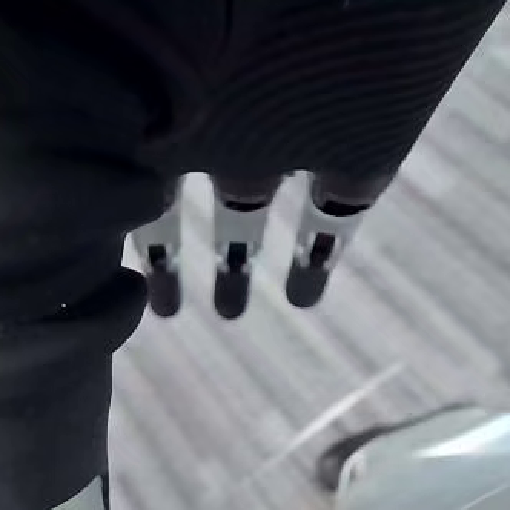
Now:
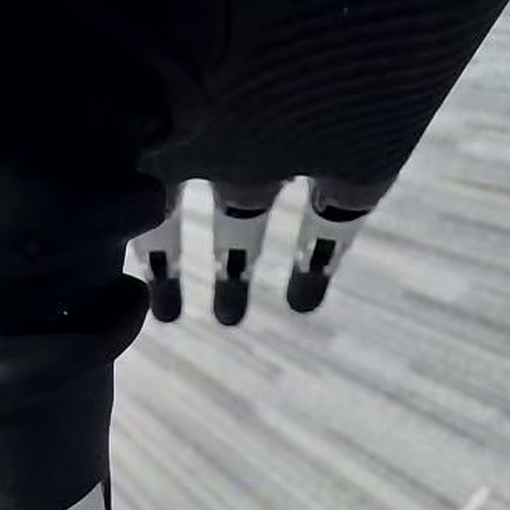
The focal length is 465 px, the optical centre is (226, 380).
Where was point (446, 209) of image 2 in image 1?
[455, 110]
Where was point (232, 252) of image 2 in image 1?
on the gripper
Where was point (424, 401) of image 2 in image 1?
[380, 281]
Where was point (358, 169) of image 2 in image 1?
on the gripper
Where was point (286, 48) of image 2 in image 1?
on the gripper
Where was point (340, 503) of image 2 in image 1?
[286, 350]
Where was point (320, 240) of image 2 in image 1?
on the gripper
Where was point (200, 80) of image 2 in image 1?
on the gripper
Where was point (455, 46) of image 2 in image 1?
on the gripper
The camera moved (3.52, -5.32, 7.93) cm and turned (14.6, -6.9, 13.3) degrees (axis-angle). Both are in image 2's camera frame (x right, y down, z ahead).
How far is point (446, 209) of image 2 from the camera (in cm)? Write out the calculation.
Same point in image 1: (455, 110)
Lens distortion: small
Without the rotation = (455, 110) rotated by (-14.6, 6.9, -13.3) degrees = (443, 193)
Disparity in y = 193 − 209 = -16 px
Pixels from centre = 193 − 380 = -187 px
Depth = (focal length × move down − pixels from centre × move ahead) / disparity = (465 × (-5.32) − (-187) × 7.93) / (-16) = (-2473.8 − (-1482.91)) / (-16) = -990.89 / (-16) = 61.9 cm
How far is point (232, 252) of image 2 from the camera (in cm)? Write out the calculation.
Same point in image 1: it moves with the camera, so can't triangulate
Estimated depth ≈ 15.7 cm
